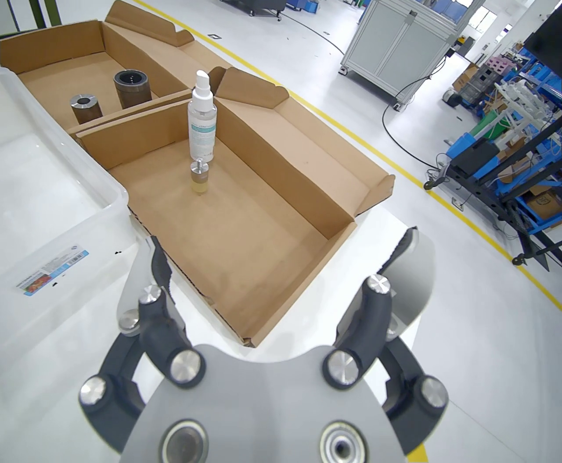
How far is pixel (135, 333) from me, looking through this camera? The depth is 8.1 centimeters.
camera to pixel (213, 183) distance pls Somewhere near 35.2 centimeters.
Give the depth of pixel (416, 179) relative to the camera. Roughly 176.9 centimeters from the viewpoint.
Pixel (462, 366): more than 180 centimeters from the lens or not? Nope.
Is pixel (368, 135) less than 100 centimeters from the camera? Nope.
